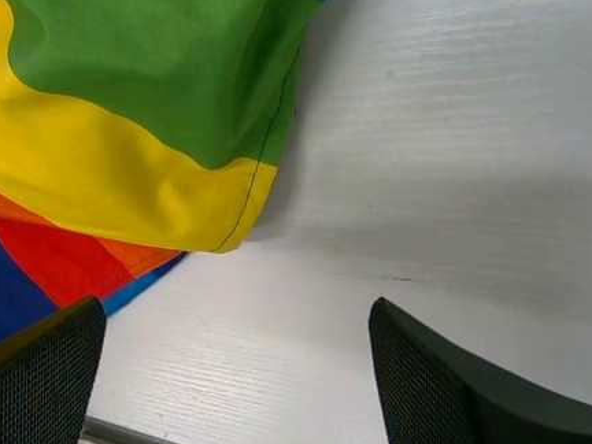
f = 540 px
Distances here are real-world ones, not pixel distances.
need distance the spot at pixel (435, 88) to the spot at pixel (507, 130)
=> 2.6 centimetres.
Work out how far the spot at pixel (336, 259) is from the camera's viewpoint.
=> 22.5 centimetres.
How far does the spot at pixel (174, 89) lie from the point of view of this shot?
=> 14.0 centimetres.
